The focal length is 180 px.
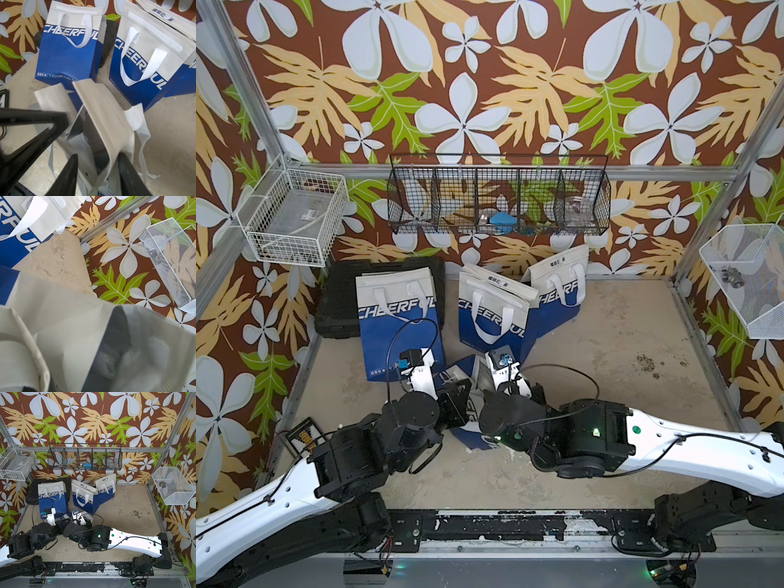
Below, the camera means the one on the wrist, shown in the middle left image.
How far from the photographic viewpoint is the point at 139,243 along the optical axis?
858mm

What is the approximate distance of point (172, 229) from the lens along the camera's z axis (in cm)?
79.4

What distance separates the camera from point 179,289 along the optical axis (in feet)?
2.03

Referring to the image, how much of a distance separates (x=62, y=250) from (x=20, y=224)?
498mm

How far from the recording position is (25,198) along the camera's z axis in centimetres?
24.8

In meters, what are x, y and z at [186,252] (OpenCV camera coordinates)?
(0.293, -0.142, 0.767)

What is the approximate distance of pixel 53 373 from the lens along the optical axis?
0.12 meters

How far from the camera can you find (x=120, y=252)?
0.90 meters

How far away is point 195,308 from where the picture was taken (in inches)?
26.97

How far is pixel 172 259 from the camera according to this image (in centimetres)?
78.5

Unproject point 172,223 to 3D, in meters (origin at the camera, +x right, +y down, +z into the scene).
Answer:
(0.248, -0.237, 0.747)

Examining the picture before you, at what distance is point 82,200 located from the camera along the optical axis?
27.9 cm

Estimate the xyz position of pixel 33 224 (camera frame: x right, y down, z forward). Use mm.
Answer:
(-101, -104, 271)

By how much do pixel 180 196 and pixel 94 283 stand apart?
0.47 meters

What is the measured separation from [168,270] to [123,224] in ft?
1.13

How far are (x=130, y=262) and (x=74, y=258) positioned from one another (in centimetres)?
24.1

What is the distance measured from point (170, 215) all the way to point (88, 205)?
31.7 centimetres
